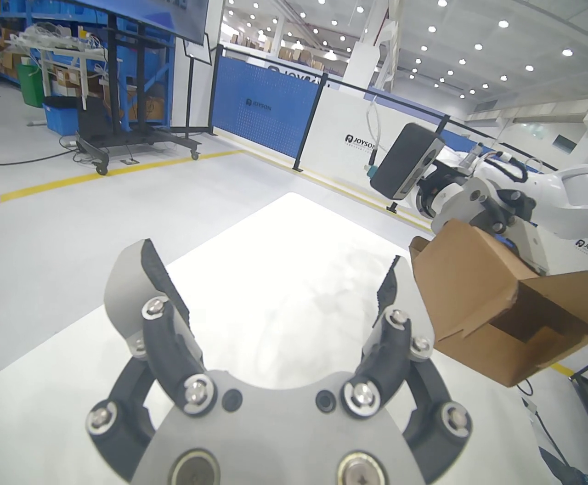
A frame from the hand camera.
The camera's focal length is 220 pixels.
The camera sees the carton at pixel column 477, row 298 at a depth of 14.3 centimeters.
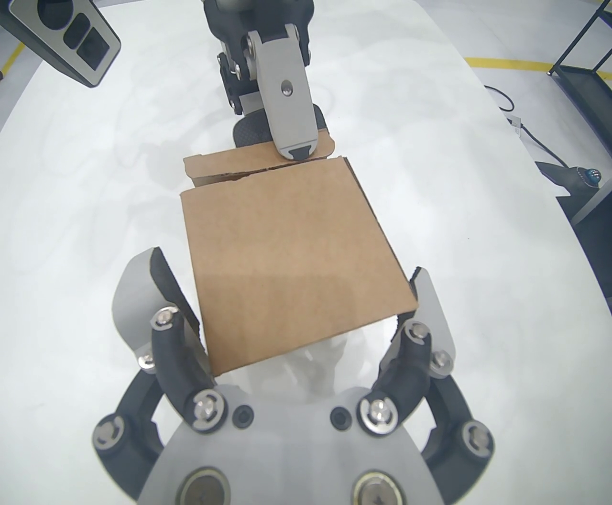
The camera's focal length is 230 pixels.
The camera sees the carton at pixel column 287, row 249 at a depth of 9.8 centimeters.
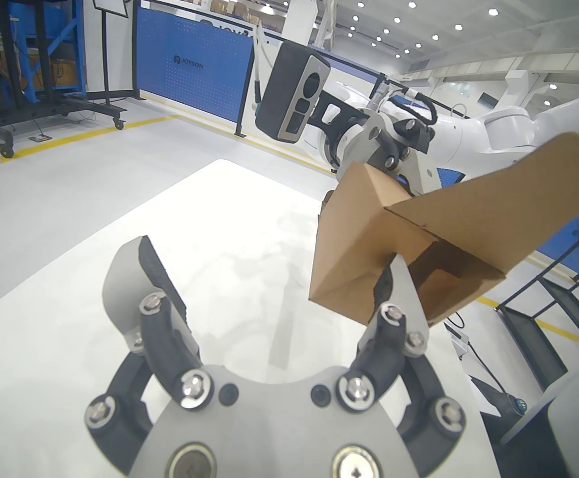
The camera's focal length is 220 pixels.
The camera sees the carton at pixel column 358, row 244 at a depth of 11.4 centimeters.
